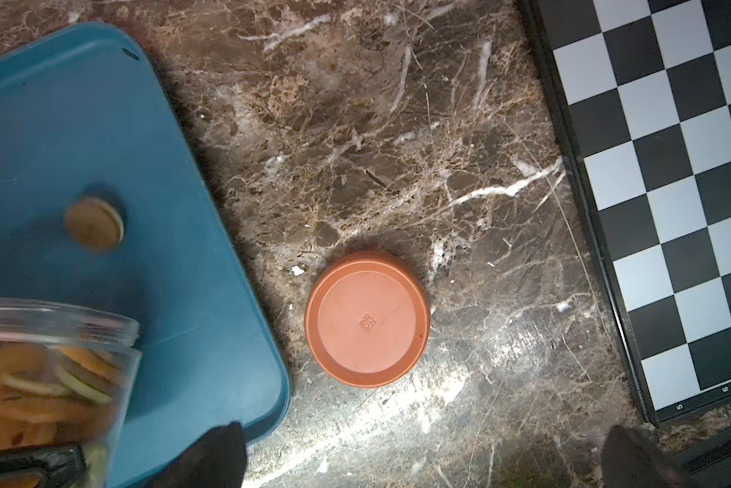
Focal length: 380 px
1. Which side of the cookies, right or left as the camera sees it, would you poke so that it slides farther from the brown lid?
Right.
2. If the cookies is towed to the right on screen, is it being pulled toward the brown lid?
Yes.
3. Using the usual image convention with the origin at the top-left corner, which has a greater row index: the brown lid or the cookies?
The cookies.
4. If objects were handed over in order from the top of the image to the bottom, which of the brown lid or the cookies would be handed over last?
The cookies.
